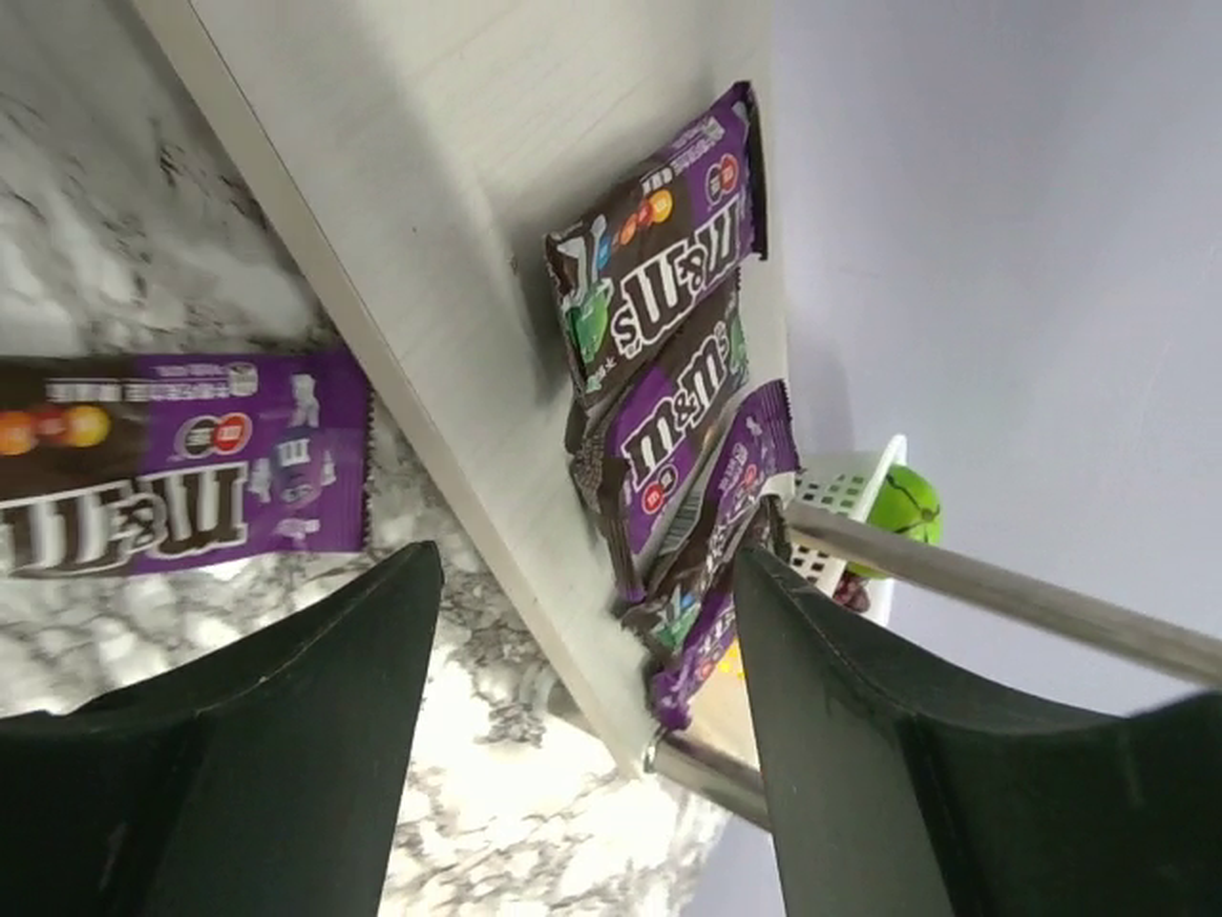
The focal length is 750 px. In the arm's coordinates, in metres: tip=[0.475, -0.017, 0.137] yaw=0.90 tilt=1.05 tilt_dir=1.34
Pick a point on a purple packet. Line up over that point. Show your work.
Purple packet: pixel (142, 463)
Where the gripper would land: (248, 435)
Gap right in the picture ~ -0.029 m
Gap up in the picture ~ 0.005 m (measured in the arm's xy plane; from this camera angle, the point appears below the landing spot)
Picture right, in the arm's axes = (cos(yaw), sin(yaw)) = (cos(0.90), sin(0.90)) = (0.622, 0.783)
Picture up, in the arm's axes = (-sin(yaw), cos(yaw)) = (-0.783, 0.622)
Move = gap right * picture right + gap up * picture up = -0.029 * (0.622, 0.783) + 0.005 * (-0.783, 0.622) = (-0.022, -0.020) m
Target = tip + move = (0.475, -0.017) + (-0.022, -0.020) = (0.453, -0.037) m
Length of the move = sqrt((-0.022)**2 + (-0.020)**2) = 0.030 m
Already lined up (within 0.02 m)? 0.030 >= 0.02, so no
